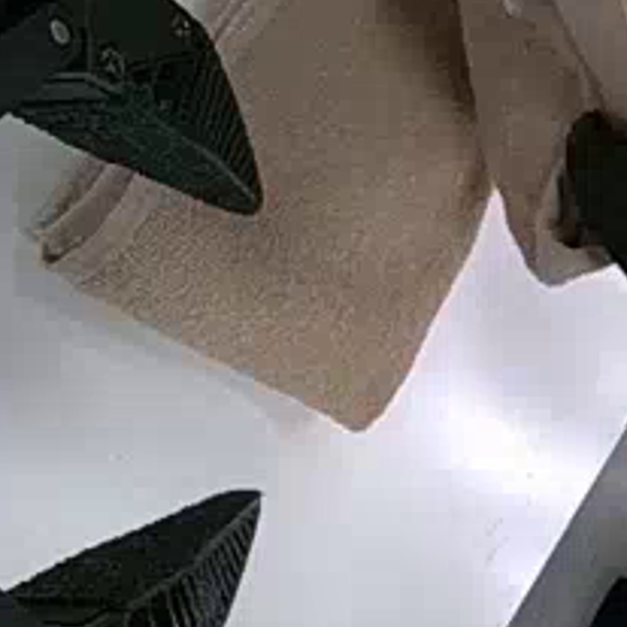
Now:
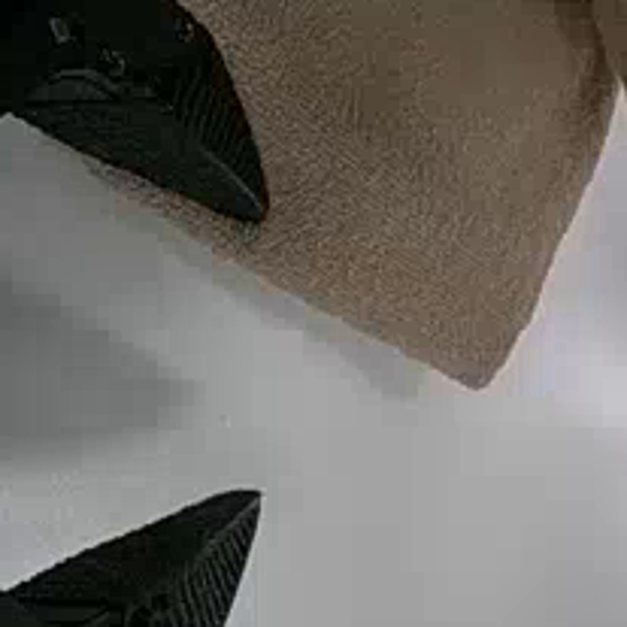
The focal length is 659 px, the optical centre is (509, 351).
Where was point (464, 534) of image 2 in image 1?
[324, 559]
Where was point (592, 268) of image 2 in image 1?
[464, 339]
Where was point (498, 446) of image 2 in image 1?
[364, 483]
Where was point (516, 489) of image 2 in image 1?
[375, 523]
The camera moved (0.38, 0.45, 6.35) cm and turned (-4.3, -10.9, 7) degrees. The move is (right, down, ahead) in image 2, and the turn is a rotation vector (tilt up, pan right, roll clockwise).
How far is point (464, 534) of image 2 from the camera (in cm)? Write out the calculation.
Same point in image 1: (324, 559)
Lens distortion: small
With the camera's turn undone = (324, 559) rotated by (4.3, 10.9, -7) degrees = (478, 513)
Parallax in y = 513 - 534 = -21 px
Pixels from centre = 513 - 351 = 162 px
Depth = (focal length · move down - pixels from centre · move ahead) / parallax = (659 · 0.45 - 162 · 6.35) / (-21) = (296.55 - 1028.7) / (-21) = -732.15 / (-21) = 34.9 cm
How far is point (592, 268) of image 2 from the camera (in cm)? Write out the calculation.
Same point in image 1: (464, 339)
Lens distortion: small
With the camera's turn undone = (464, 339) rotated by (4.3, 10.9, -7) degrees = (585, 287)
Parallax in y = 287 - 268 = 19 px
Pixels from centre = 287 - 351 = -64 px
Depth = (focal length · move down - pixels from centre · move ahead) / parallax = (659 · 0.45 - (-64) · 6.35) / 19 = (296.55 - (-406.4)) / 19 = 702.95 / 19 = 37.0 cm
